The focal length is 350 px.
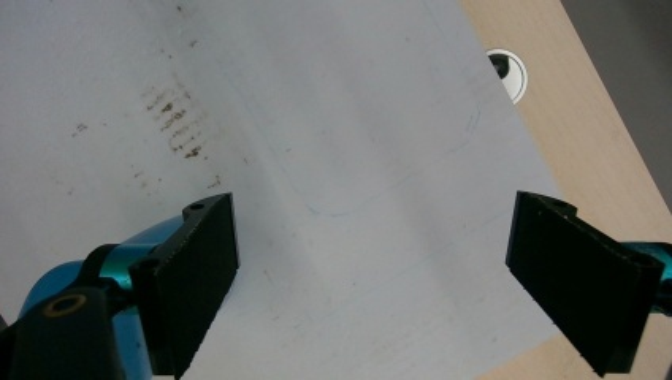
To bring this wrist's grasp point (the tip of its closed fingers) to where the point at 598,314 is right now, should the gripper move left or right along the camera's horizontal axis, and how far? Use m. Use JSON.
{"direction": "right", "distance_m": 0.046}

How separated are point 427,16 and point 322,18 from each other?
0.296 ft

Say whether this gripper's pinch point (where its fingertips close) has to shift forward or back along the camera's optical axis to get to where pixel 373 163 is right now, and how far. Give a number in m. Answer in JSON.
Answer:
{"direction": "forward", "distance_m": 0.194}

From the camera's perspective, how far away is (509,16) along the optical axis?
12.37 inches

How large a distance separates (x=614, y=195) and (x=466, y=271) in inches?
6.41

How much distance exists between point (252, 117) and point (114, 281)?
0.817 feet

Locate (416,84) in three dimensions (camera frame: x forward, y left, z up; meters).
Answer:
(0.300, -0.070, 0.091)

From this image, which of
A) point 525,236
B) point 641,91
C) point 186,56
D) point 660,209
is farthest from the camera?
point 641,91

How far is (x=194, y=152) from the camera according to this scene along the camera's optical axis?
1.008 feet

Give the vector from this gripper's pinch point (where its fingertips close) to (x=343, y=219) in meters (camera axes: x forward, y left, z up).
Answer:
(0.198, 0.002, -0.020)

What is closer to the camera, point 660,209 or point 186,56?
point 186,56

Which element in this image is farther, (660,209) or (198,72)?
(660,209)

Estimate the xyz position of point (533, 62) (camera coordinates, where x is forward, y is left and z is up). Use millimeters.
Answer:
(317, -183, 118)

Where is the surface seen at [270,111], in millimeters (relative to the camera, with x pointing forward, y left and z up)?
(304, 58, 69)

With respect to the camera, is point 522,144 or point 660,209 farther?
point 660,209

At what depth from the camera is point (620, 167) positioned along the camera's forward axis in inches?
12.77

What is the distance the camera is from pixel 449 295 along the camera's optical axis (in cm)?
31.5

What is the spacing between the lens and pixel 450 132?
0.30 m

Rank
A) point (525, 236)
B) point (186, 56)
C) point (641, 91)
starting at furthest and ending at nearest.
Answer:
point (641, 91)
point (186, 56)
point (525, 236)

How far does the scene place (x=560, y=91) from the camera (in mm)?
319

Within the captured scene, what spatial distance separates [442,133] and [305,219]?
0.14m

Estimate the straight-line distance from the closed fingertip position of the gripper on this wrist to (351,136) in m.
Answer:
0.20

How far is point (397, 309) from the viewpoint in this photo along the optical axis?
316mm

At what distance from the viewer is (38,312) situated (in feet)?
0.19

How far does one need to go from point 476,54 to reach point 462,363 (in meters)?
0.28

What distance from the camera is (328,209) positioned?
1.017 feet

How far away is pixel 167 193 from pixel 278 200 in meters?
0.10
